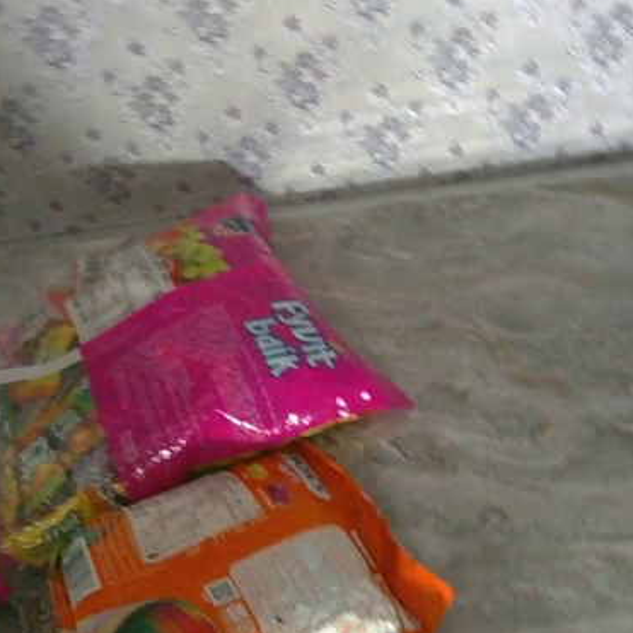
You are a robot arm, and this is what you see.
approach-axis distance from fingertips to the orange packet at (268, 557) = 0.14 meters
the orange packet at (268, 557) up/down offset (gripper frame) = 0.19 meters down
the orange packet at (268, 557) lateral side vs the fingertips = left
